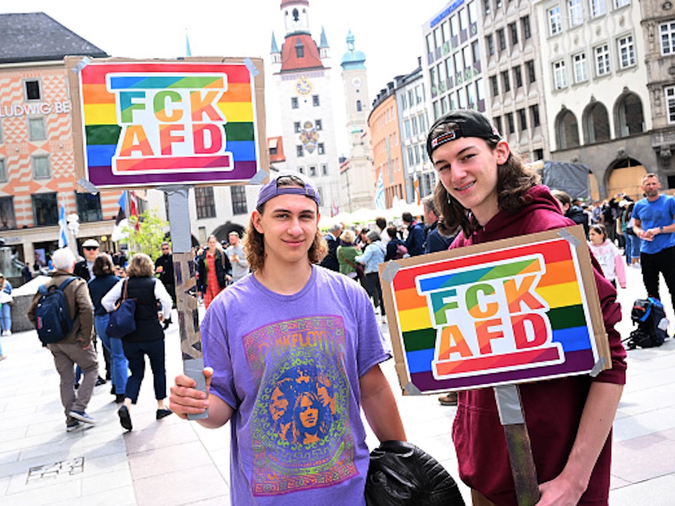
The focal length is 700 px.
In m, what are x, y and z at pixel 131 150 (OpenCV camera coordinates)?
(-0.71, -0.35, 2.38)

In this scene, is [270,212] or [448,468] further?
[448,468]

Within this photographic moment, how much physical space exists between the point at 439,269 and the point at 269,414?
758 millimetres

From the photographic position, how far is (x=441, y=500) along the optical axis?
7.43 feet

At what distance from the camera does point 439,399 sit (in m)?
7.12

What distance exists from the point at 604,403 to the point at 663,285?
42.5 ft

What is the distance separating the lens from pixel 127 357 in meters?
7.84

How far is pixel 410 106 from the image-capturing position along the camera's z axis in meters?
71.5

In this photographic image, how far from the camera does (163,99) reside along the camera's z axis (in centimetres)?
239

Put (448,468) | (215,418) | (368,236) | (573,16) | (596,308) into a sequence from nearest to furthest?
(596,308) → (215,418) → (448,468) → (368,236) → (573,16)

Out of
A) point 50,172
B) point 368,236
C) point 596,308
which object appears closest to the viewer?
point 596,308

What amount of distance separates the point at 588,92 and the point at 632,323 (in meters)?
34.1

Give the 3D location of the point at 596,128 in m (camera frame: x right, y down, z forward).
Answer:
(15.05, -7.22, 40.70)

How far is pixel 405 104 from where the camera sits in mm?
73134

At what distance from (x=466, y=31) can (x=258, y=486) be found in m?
54.7

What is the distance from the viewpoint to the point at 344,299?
255 centimetres

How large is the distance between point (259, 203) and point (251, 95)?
39cm

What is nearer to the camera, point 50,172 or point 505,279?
point 505,279

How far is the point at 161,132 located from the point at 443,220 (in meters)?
1.06

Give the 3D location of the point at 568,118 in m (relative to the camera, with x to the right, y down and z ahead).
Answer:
(14.12, -8.22, 42.75)

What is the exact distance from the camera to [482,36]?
164 feet

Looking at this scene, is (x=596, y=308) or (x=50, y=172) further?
(x=50, y=172)

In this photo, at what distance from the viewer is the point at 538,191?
216 centimetres
